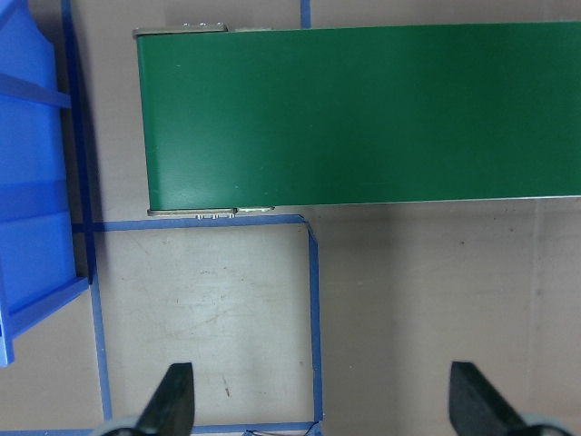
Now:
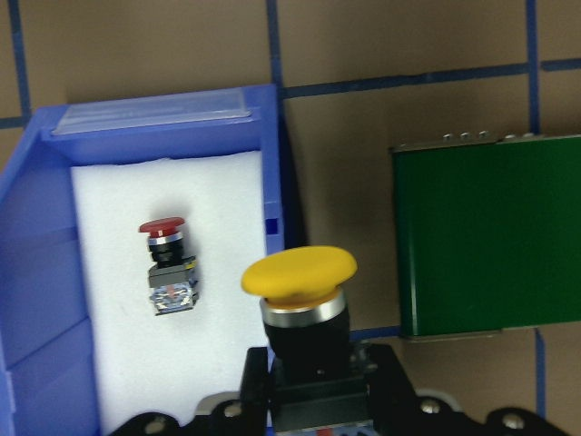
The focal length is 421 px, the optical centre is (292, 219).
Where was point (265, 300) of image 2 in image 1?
out of view
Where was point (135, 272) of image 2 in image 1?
out of view
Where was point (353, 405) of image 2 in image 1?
on the gripper
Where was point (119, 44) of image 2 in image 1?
out of view
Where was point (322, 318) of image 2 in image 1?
out of view
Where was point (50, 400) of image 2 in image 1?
out of view
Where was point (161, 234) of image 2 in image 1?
out of view
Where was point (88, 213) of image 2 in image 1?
out of view
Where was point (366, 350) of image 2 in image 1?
on the gripper
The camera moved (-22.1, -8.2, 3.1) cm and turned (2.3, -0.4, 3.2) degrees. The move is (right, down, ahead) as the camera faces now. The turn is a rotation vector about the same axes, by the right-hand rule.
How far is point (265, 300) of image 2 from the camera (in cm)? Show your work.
In image 1: out of view, so can't triangulate
Depth by eye ≈ 14.6 cm
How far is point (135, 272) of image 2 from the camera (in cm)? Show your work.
In image 1: out of view, so can't triangulate
Depth by eye ≈ 38.5 cm
